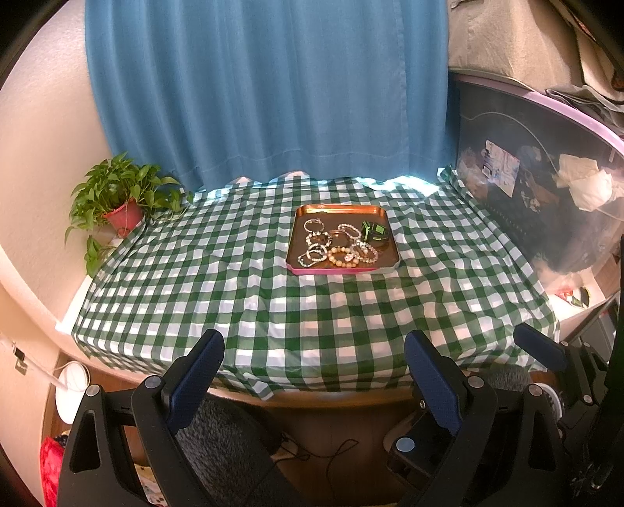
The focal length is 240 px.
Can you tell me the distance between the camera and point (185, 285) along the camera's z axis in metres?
0.519

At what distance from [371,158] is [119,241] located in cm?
89.2

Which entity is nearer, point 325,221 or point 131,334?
point 131,334

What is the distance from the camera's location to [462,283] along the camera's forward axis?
45.7 centimetres

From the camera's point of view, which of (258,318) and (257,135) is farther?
(257,135)

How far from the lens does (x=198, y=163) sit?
72.4 cm

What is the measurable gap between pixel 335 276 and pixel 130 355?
1.634 ft

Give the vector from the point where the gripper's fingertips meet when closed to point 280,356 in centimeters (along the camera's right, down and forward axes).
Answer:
(-5.3, 12.3, 25.3)

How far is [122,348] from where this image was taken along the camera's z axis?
0.391 meters

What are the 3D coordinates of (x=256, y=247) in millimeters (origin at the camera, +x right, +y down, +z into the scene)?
(-137, -39, 583)

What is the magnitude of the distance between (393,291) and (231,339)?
327 millimetres

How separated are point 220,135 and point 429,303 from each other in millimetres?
801

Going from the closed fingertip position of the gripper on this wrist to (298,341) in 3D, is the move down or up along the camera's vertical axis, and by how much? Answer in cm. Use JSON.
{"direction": "down", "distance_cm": 10.1}

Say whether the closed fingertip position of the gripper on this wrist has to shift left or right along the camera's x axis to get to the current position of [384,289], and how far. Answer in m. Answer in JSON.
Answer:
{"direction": "right", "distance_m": 0.147}

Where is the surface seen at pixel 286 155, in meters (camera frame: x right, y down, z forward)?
(-0.093, -0.384, 0.786)

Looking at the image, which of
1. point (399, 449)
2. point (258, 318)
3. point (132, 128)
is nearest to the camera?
point (399, 449)

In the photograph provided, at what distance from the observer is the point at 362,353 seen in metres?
0.377

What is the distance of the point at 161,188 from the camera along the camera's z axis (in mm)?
727

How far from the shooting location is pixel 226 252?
1.920ft

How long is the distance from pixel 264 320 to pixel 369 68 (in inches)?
28.16

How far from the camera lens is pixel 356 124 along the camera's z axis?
636 mm

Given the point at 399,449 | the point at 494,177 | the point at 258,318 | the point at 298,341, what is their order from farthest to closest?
1. the point at 494,177
2. the point at 258,318
3. the point at 298,341
4. the point at 399,449

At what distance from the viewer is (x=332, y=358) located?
14.82 inches

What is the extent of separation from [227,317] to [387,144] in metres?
0.672

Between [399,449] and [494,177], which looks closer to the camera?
[399,449]

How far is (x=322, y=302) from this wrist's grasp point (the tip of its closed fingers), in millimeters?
332

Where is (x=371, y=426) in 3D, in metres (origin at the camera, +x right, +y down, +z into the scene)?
(0.205, 0.564, 0.670)
